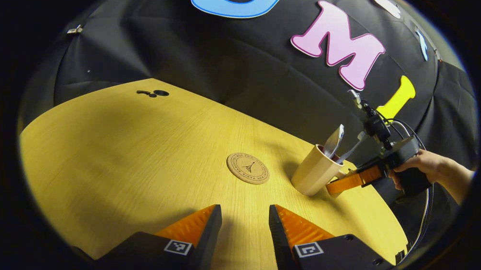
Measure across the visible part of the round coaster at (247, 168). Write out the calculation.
True span ≈ 9.4 cm
Edges: (228, 155), (267, 181)
Span in pixels = √((267 − 228)² + (181 − 155)²) = 47 px
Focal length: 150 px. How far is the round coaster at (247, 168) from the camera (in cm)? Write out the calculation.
Distance from the camera = focal length × true span ÷ span in pixels = 150 × 9.4 ÷ 47 = 30.0 cm
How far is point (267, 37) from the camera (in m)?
0.387
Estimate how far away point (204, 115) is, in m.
0.425
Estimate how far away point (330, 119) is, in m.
0.559
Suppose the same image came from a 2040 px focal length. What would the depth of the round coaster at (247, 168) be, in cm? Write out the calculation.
Distance from the camera = focal length × true span ÷ span in pixels = 2040 × 9.4 ÷ 47 = 408.0 cm
